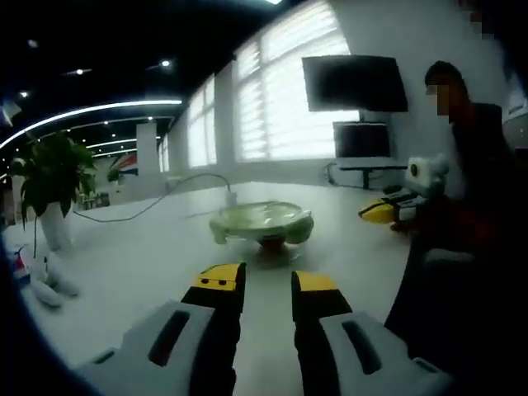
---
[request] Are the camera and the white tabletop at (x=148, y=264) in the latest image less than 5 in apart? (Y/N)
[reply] N
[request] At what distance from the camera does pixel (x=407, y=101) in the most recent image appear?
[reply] 28.3 in
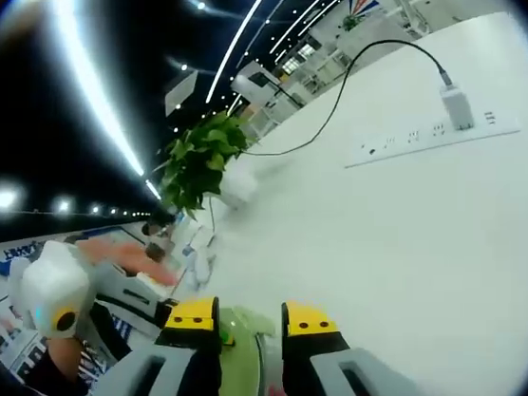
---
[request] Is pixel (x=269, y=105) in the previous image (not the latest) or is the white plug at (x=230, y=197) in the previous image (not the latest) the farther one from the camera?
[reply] Pixel (x=269, y=105) in the previous image (not the latest)
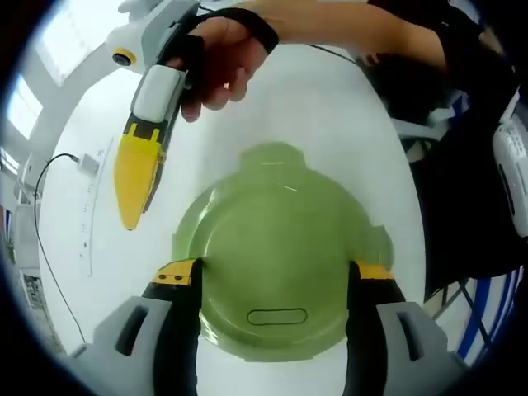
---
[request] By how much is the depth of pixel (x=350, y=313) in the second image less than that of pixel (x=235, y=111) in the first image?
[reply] 85.0 in
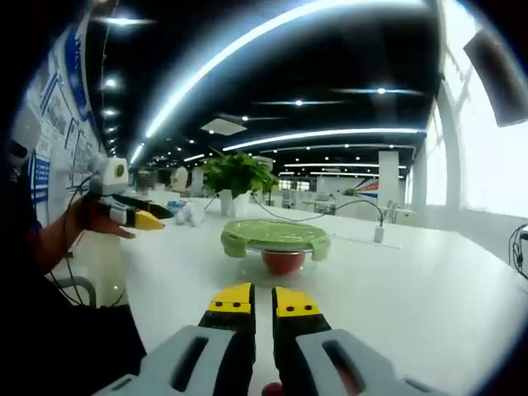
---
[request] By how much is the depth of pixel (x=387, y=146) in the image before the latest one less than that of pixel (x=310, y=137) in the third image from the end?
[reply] 13.2 in
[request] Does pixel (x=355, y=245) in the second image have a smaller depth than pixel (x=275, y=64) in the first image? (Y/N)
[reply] Y
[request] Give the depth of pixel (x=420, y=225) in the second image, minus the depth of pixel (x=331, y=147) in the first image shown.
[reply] -47.4 in
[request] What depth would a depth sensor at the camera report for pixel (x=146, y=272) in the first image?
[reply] 8.5 in
